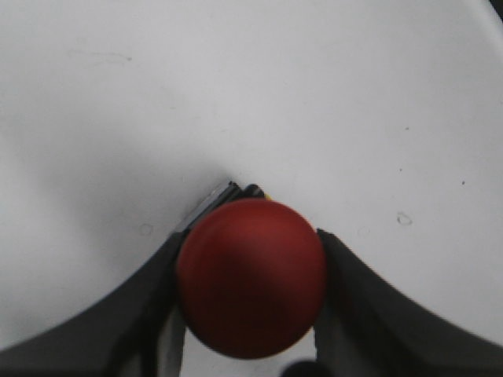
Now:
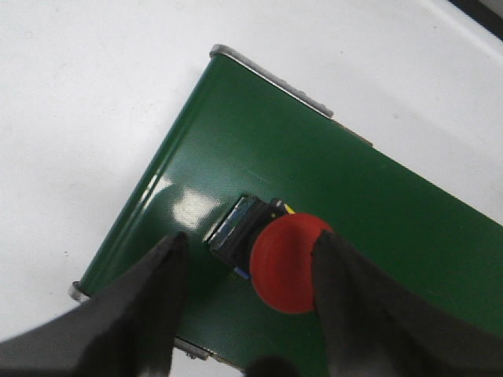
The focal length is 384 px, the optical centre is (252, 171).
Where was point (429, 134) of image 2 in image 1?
out of view
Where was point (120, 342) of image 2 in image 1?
on the gripper
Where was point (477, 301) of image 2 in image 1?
out of view
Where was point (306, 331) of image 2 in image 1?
out of view
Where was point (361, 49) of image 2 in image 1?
out of view
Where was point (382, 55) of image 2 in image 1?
out of view
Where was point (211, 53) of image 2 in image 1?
out of view
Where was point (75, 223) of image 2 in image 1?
out of view
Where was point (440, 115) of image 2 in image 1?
out of view
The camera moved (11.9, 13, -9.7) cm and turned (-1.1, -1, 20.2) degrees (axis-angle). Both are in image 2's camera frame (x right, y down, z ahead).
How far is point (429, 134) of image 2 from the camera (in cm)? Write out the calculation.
Same point in image 1: out of view, so can't triangulate
Depth ≈ 32.6 cm
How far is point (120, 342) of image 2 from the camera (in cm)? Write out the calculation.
Same point in image 1: it moves with the camera, so can't triangulate
Depth ≈ 7.1 cm
